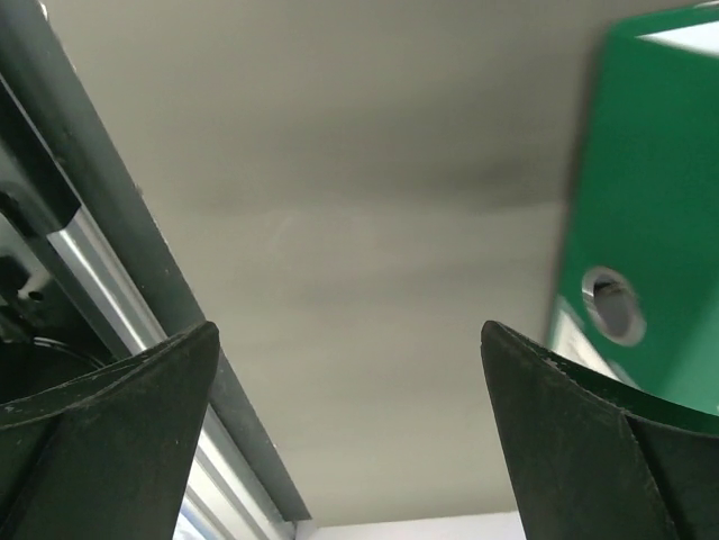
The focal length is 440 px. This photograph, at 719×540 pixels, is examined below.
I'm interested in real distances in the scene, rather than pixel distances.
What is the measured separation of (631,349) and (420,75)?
12.3 cm

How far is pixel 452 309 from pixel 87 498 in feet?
0.57

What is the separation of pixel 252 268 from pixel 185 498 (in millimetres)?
251

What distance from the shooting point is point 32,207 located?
18.2 centimetres

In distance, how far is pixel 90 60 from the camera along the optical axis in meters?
0.15

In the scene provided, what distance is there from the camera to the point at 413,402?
268 millimetres

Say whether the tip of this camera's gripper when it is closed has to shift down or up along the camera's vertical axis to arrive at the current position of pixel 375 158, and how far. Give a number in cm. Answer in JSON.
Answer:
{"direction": "up", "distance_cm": 6.5}

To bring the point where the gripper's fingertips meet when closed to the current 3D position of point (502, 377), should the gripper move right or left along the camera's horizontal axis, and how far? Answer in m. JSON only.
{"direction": "right", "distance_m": 0.046}

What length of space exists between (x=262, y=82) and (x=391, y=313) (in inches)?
4.79

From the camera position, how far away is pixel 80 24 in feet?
0.46

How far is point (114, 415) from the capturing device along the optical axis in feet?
0.28

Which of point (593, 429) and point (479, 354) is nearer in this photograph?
point (593, 429)

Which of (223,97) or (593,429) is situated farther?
(223,97)

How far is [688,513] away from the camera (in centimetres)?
6.0

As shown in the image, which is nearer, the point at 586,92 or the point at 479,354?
the point at 586,92

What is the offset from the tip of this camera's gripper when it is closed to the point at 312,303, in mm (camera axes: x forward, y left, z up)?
(69, 19, 6)

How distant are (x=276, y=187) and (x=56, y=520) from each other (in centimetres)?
13.3

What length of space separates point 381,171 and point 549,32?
7.4 cm

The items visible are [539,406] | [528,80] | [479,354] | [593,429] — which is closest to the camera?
[593,429]

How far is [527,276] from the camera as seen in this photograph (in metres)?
0.21

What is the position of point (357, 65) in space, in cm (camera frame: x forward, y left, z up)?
(15.0, 0.1, 7.1)

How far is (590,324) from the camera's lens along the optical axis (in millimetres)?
184

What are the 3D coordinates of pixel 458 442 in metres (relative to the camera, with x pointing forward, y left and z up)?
(0.298, -0.068, -0.115)

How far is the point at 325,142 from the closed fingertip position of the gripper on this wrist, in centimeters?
7.3

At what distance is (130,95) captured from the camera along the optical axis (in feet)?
0.51

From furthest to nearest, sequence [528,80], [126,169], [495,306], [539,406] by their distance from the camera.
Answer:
[495,306] → [126,169] → [528,80] → [539,406]

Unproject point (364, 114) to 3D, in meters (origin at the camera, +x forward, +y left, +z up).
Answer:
(0.161, -0.002, 0.058)
